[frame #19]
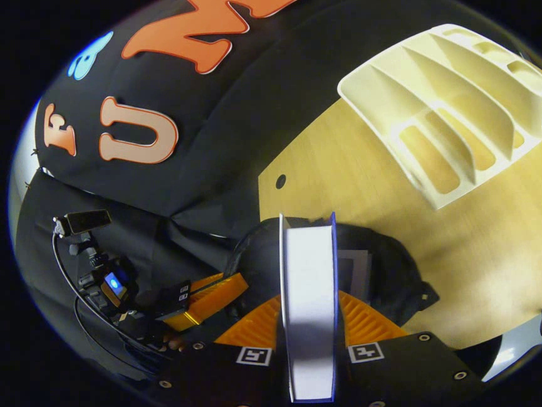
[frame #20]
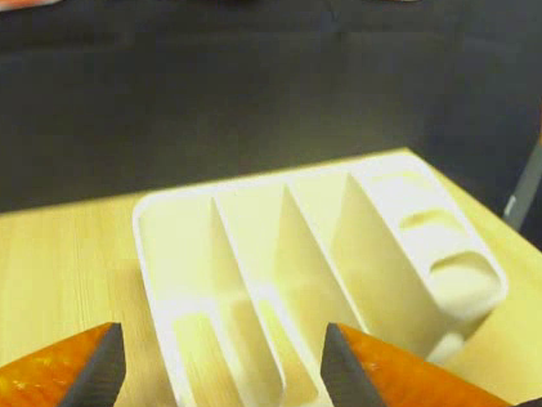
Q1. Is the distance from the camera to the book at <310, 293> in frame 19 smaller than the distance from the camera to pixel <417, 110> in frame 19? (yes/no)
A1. yes

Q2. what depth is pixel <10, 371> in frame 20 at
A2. about 90 millimetres

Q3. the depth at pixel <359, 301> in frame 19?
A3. about 110 millimetres

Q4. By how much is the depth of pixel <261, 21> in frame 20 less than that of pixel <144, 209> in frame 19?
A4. 385 millimetres

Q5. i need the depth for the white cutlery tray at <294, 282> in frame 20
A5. about 490 millimetres

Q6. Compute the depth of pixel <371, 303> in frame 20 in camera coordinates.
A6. about 450 millimetres

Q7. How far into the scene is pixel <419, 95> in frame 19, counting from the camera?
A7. about 261 millimetres

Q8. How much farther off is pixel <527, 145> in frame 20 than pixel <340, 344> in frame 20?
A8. about 793 millimetres

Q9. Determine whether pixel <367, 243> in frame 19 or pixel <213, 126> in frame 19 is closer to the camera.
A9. pixel <367, 243> in frame 19

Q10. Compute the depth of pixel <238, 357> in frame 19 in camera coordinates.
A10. about 57 millimetres

